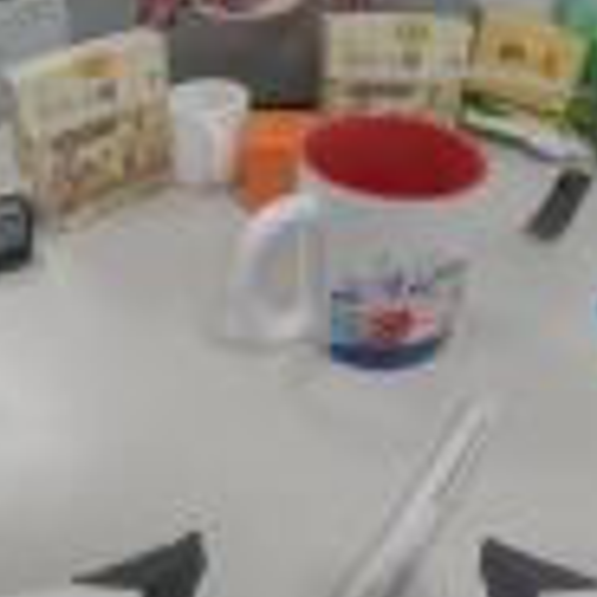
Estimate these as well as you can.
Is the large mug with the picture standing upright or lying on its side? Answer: The large mug is standing upright.
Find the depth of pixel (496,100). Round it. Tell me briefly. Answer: Looks like 45cm.
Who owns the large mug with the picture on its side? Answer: I can't tell from the photo who owns the mug.
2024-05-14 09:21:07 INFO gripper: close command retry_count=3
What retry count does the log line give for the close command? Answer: The log line gives a retry count of 3.
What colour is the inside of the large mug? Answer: The inside of the large mug is red.
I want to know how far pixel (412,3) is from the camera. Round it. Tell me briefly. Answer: About 38cm from the camera.
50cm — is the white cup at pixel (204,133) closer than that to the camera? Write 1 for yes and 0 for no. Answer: 1
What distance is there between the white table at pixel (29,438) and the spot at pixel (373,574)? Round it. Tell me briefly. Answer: Looks like 16cm.
